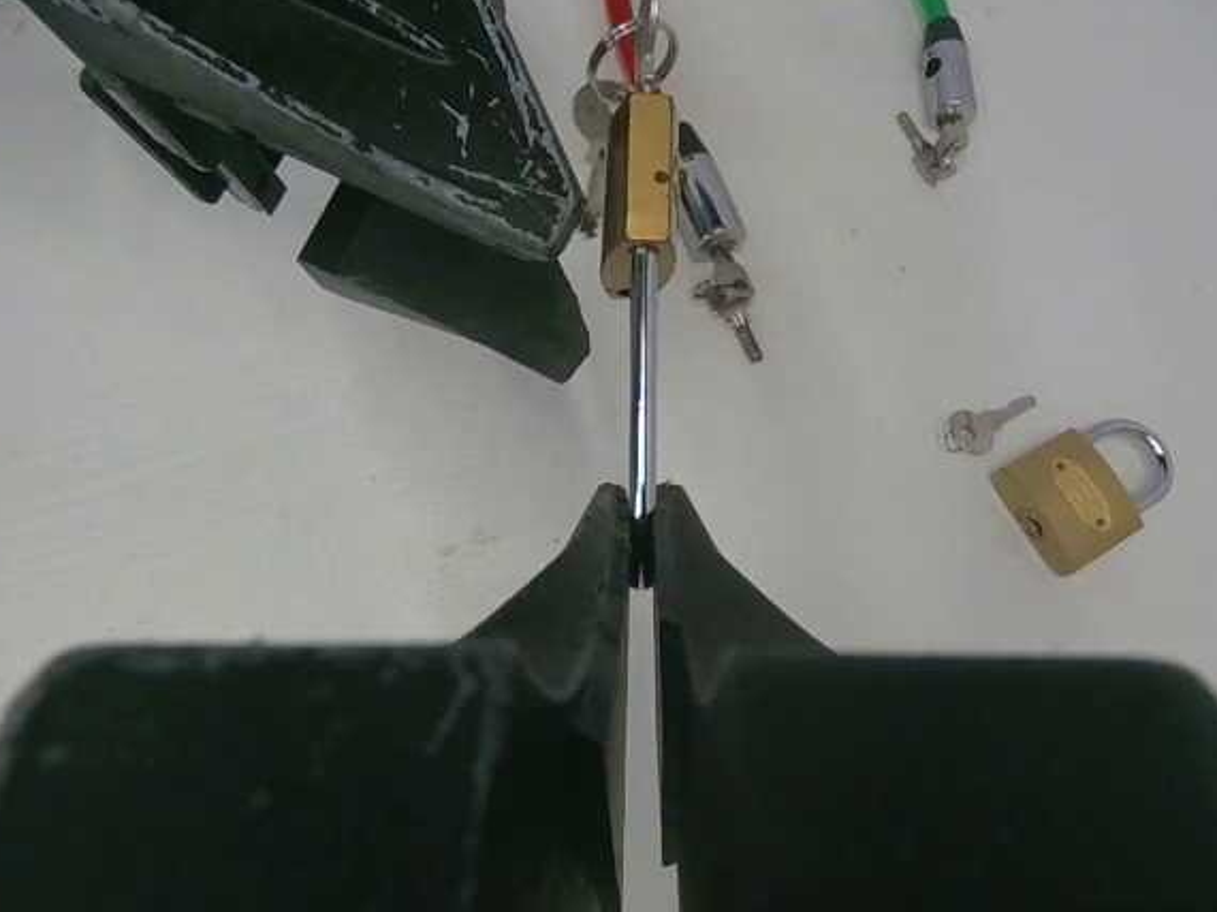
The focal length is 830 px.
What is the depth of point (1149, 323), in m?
0.379
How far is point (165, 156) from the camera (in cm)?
17.7
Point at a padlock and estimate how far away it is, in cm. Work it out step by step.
Position in the image: (1064, 494)
Opposite edges: (1059, 436), (1126, 537)
Span in pixels = √((1126 - 1059)² + (537 - 436)²) = 121 px
Actual span ≈ 4.6 cm
Depth = focal length · actual span / span in pixels = 830 · 4.6 / 121 = 31.6 cm
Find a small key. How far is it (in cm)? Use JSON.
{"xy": [970, 432], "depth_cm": 34.9}
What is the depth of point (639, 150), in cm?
13.4
